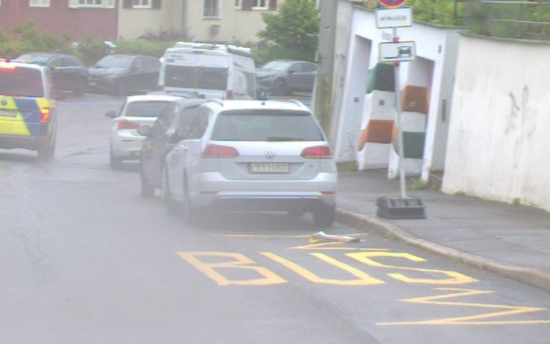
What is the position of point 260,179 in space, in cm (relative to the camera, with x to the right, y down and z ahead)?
(-15, 7, 2704)

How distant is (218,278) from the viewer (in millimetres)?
20079

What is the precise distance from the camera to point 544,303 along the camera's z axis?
17.8 metres

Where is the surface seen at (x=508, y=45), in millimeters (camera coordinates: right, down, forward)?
(3215, -1724, 32988)

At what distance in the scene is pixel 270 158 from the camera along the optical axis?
2705 cm

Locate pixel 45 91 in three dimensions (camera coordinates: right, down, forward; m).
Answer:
(-4.49, -1.56, 47.10)

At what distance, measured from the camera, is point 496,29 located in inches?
1337

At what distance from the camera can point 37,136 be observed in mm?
47102

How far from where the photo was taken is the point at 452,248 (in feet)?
76.7

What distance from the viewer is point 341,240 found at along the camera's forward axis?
988 inches

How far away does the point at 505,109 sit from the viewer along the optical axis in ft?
108

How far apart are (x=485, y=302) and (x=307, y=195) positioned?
29.5 ft

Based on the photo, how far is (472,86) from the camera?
36195 mm
